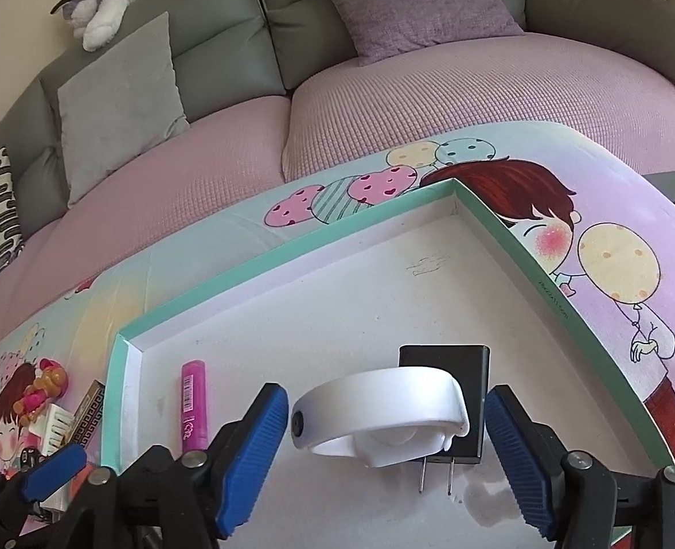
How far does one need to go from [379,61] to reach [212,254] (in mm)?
567

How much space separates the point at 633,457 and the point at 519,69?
1.863 feet

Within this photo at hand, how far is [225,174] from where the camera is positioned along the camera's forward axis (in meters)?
0.487

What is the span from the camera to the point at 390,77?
53.5 centimetres

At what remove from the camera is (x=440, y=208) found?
0.246m

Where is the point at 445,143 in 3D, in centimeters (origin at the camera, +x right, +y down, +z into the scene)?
(10.7, -13.6, 33.2)

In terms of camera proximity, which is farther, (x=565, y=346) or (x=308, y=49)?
(x=308, y=49)

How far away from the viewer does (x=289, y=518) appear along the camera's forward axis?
0.490 ft

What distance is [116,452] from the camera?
188 mm

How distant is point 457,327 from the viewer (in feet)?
0.628

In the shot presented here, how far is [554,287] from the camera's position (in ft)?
0.508

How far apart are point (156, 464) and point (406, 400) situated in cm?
7.5

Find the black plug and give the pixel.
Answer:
[455,370]

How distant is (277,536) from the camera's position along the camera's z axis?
14.5 cm

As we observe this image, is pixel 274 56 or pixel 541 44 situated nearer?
pixel 541 44

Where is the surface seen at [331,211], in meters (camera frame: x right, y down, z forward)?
(-0.006, -0.054, 0.303)

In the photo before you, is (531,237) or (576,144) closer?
(531,237)

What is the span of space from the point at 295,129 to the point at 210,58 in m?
0.478
